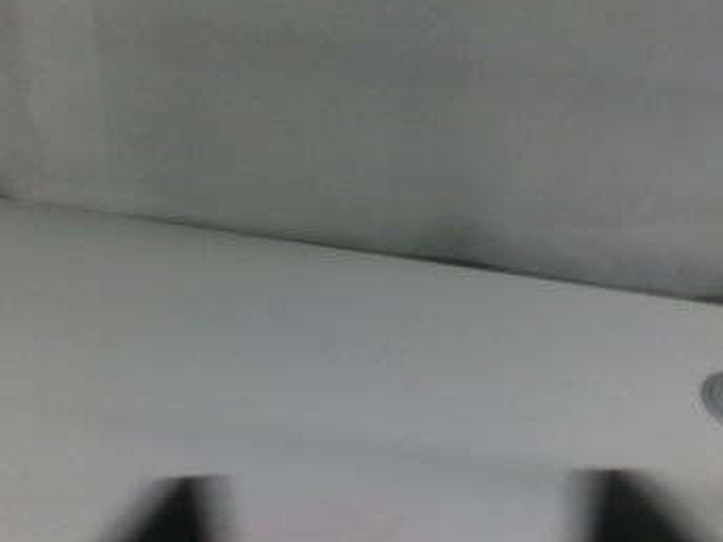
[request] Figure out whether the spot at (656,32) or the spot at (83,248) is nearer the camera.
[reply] the spot at (656,32)
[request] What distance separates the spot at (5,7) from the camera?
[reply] roughly 0.662 meters
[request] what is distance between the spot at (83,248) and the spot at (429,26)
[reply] roughly 0.322 meters
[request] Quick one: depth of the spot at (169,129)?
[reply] roughly 0.718 meters
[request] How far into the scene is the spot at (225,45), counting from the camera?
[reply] roughly 0.666 meters
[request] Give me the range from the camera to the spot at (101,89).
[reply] roughly 0.699 meters
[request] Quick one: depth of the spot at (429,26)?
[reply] roughly 0.644 meters
